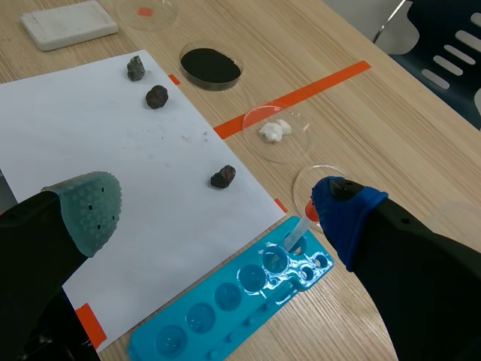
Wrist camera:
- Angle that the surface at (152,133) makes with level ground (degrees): 0
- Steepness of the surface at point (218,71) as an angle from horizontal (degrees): 1
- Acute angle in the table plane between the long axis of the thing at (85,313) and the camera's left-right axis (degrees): 53
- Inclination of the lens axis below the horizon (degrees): 58
